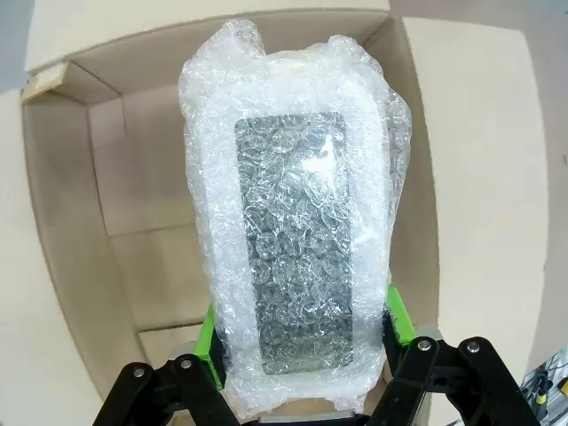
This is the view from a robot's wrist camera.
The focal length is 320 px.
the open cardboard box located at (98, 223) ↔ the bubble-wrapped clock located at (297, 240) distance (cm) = 21.6
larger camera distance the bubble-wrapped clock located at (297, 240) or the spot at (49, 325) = spot at (49, 325)
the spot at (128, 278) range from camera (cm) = 27.2
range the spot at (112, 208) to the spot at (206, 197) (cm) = 20.1
